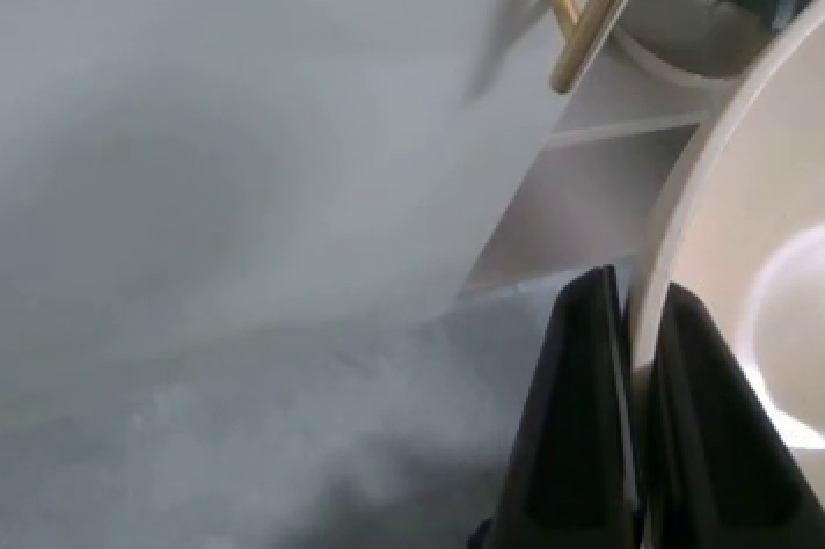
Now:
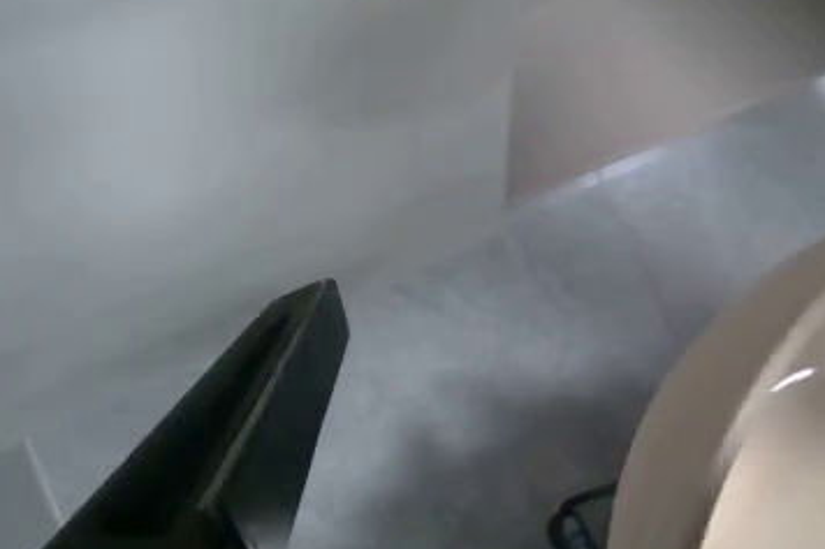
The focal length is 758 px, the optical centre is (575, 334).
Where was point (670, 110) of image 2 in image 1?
[583, 245]
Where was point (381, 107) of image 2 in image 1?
[434, 206]
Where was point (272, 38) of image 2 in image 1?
[412, 155]
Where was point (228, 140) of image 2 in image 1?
[344, 209]
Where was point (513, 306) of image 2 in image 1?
[435, 382]
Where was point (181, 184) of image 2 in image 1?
[297, 232]
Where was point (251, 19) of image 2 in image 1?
[410, 144]
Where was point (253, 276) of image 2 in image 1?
[270, 316]
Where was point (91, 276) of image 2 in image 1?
[187, 289]
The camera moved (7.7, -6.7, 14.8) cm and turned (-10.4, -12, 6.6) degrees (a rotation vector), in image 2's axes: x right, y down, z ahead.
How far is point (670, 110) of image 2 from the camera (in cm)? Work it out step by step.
In image 1: (583, 245)
Lens distortion: small
Without the rotation = (583, 245) rotated by (10.4, 12, -6.6) degrees = (729, 87)
Parallax in x = 729 - 670 = 59 px
Pixels from centre = 729 - 575 = 154 px
Depth = (focal length × move right - pixels from centre × move ahead) / parallax = (758 × 7.7 - 154 × 14.8) / 59 = (5836.6 - 2279.2) / 59 = 3557.4 / 59 = 60.3 cm
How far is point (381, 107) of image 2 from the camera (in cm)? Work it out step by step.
In image 1: (434, 206)
Lens distortion: small
Without the rotation = (434, 206) rotated by (10.4, 12, -6.6) degrees = (569, 71)
Parallax in x = 569 - 381 = 188 px
Pixels from centre = 569 - 575 = -6 px
Depth = (focal length × move right - pixels from centre × move ahead) / parallax = (758 × 7.7 - (-6) × 14.8) / 188 = (5836.6 - (-88.8)) / 188 = 5925.4 / 188 = 31.5 cm
